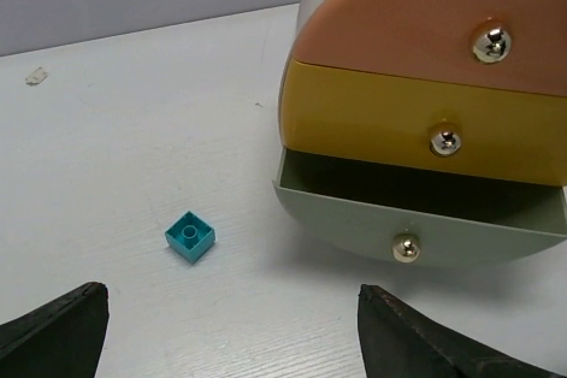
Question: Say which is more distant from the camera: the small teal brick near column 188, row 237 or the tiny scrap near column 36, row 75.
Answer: tiny scrap

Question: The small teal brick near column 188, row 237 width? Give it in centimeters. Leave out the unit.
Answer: 3.8

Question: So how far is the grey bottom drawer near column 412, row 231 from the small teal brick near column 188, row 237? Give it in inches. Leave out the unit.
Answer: 7.3

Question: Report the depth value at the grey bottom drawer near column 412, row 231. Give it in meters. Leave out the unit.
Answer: 0.364

